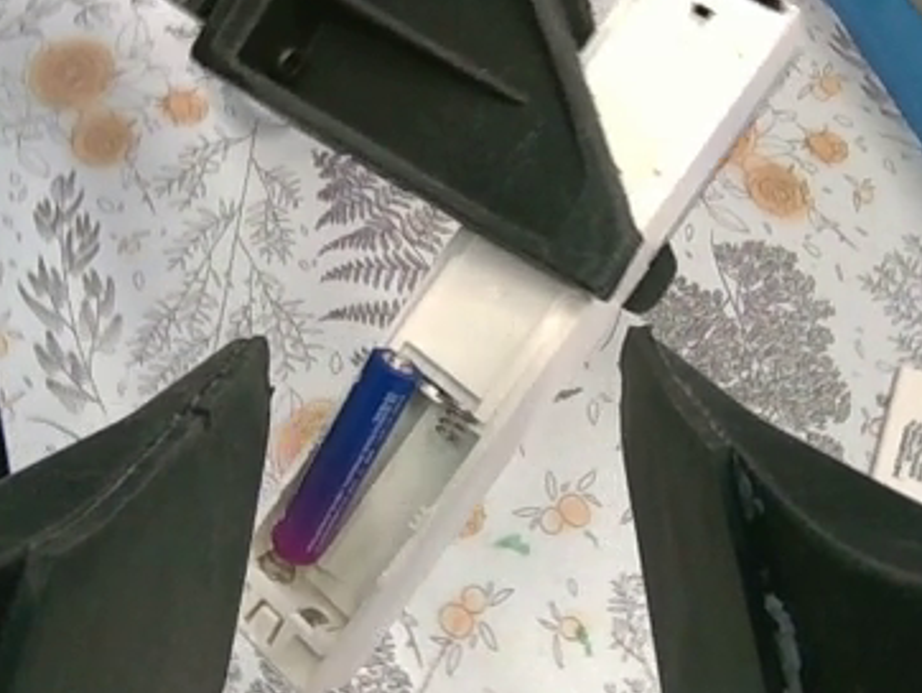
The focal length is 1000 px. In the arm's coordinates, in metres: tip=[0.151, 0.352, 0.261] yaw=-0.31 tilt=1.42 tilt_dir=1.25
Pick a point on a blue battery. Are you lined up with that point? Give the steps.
Blue battery: at (388, 383)
Where the gripper would land if it went straight down: (430, 438)
Error right in the picture ≈ -0.008 m
Error up in the picture ≈ 0.008 m
Picture right, in the arm's axes = (cos(yaw), sin(yaw)) = (cos(-0.31), sin(-0.31)) = (0.952, -0.305)
Picture up, in the arm's axes = (-sin(yaw), cos(yaw)) = (0.305, 0.952)
Move = error right · picture right + error up · picture up = -0.008 · (0.952, -0.305) + 0.008 · (0.305, 0.952) = (-0.005, 0.010) m
New position = tip + move = (0.151, 0.352) + (-0.005, 0.010) = (0.146, 0.362) m
Length of the move = √((-0.005)² + 0.010²) = 0.011 m
Lined up (within 0.02 m)? 0.011 < 0.02, so yes
